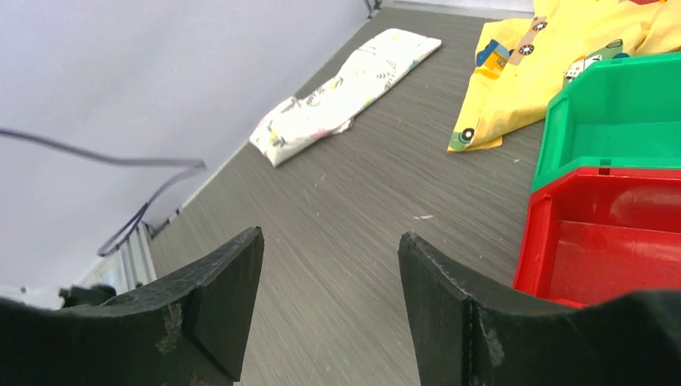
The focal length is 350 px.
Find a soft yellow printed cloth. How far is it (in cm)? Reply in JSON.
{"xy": [535, 51], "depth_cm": 45.5}
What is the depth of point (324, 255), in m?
0.463
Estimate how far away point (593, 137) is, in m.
0.363
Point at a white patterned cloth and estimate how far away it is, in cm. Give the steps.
Location: (308, 118)
Edge pixels: (261, 152), (425, 37)
Size in the image = sqrt((425 - 261)^2 + (152 - 37)^2) = 200 px
True size ≈ 34.4 cm
Distance from the camera = focal length * true size / size in the image = 350 * 34.4 / 200 = 60.2 cm
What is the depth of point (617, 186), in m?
0.267
